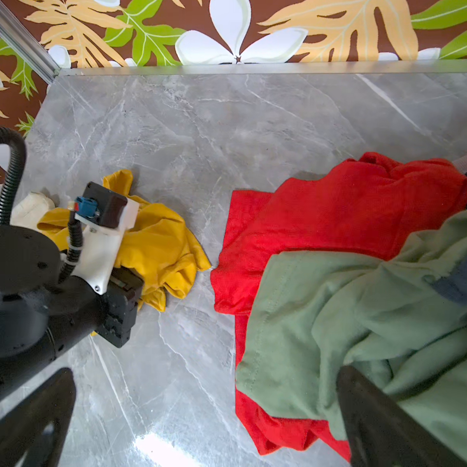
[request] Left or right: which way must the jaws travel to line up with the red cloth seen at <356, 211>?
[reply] Right.
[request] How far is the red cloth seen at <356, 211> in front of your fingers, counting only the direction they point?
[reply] 17.1 cm.
